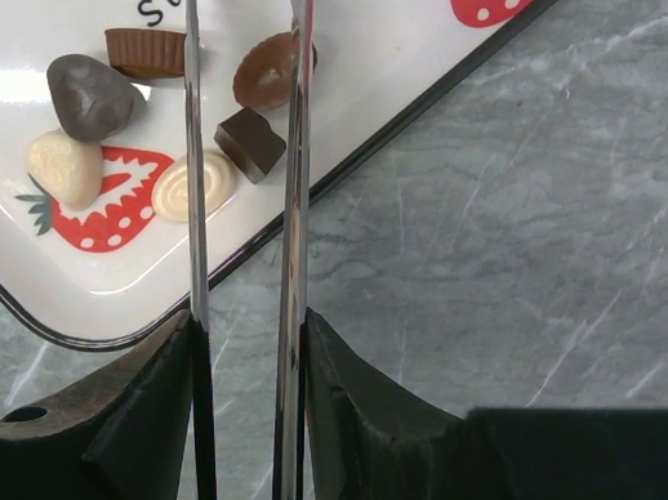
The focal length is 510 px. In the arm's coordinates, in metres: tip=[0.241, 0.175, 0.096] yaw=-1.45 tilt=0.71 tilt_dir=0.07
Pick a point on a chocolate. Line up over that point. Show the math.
Chocolate: pixel (246, 138)
Going straight down, the gripper lands at: (249, 268)
Offset right in the picture ≈ 0.000 m
Offset up in the picture ≈ 0.057 m
Picture right, in the arm's axes = (cos(yaw), sin(yaw)) = (cos(-1.45), sin(-1.45)) = (0.121, -0.993)
Picture up, in the arm's axes = (-sin(yaw), cos(yaw)) = (0.993, 0.121)
Move = offset right · picture right + offset up · picture up = 0.000 · (0.121, -0.993) + 0.057 · (0.993, 0.121) = (0.057, 0.007) m
Goal = tip + move = (0.241, 0.175) + (0.057, 0.007) = (0.298, 0.182) m
Distance to move = √(0.057² + 0.007²) = 0.057 m
Already lined up (within 0.02 m)? 0.057 ≥ 0.02, so no
